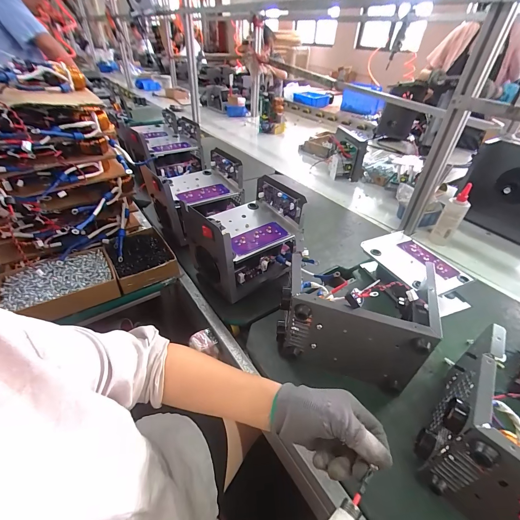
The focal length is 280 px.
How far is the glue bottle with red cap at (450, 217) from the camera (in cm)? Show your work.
Endpoints: (470, 183), (435, 244)
Real size: about 19.7 cm
Apparent size = sqrt((470 - 435)^2 + (244 - 183)^2) = 70 px
Depth = focal length * real size / apparent size = 280 * 19.7 / 70 = 78.8 cm
